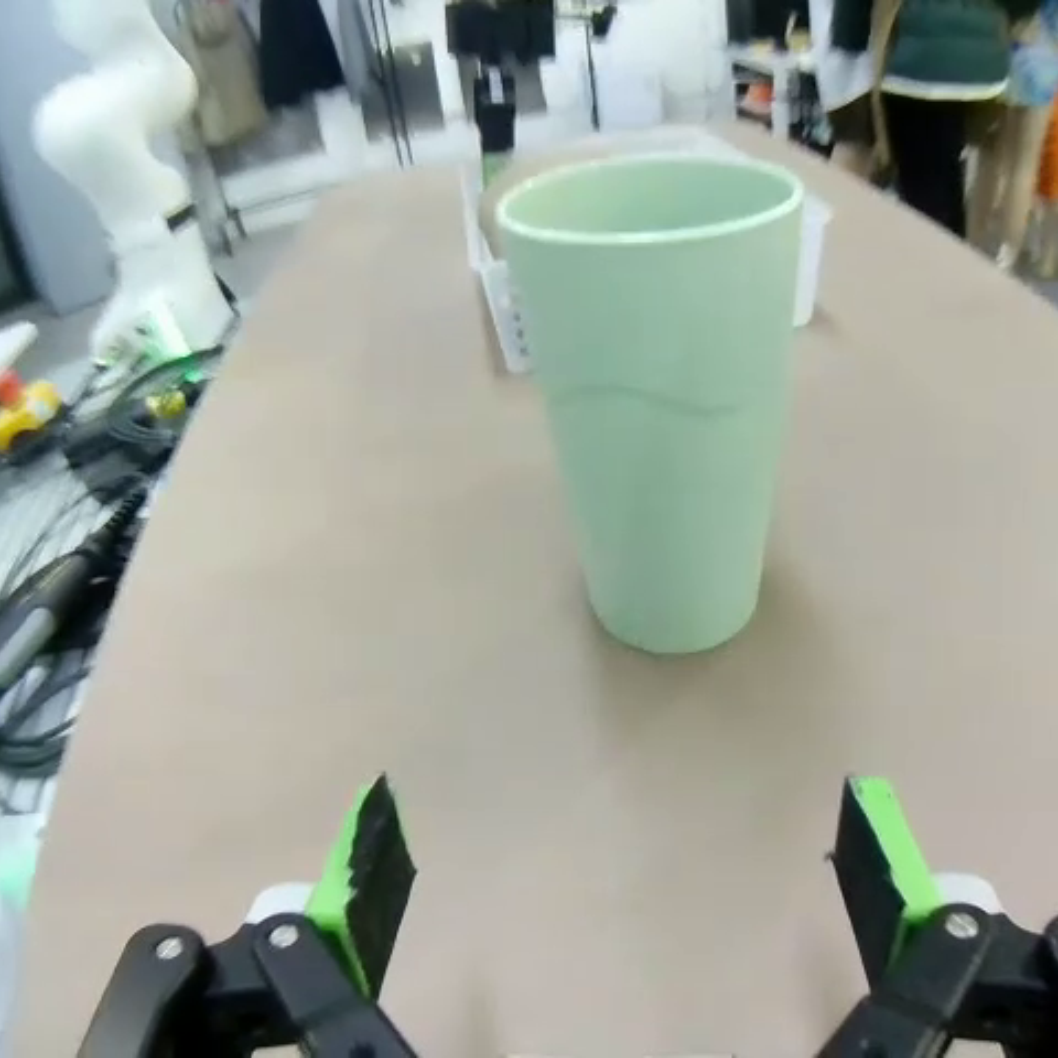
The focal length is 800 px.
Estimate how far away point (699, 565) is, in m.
0.258
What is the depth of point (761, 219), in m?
0.183
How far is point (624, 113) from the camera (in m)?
3.605
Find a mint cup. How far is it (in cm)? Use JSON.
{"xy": [657, 397], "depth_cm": 21.1}
